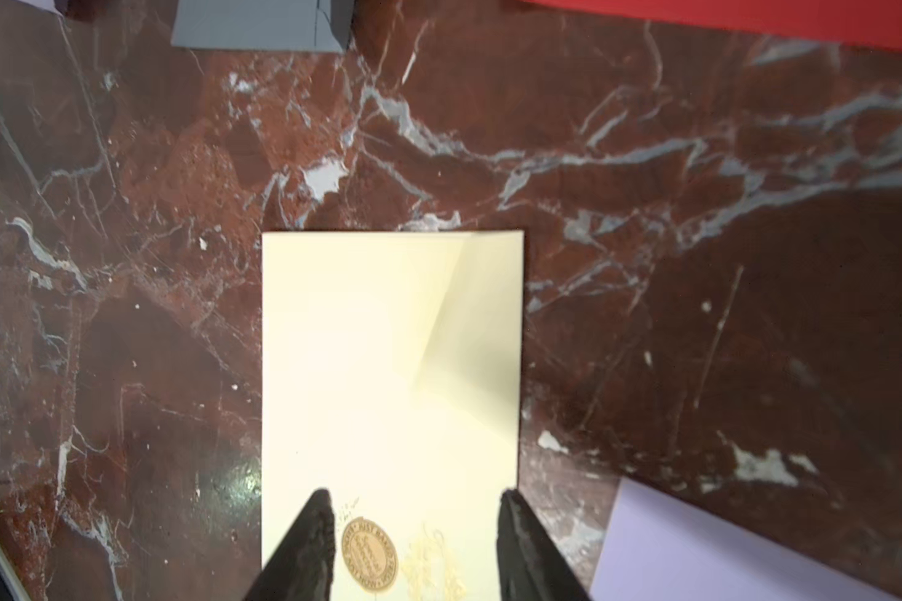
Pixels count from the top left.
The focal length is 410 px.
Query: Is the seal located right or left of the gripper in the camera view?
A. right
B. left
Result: B.
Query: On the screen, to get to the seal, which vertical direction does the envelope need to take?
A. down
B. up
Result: A.
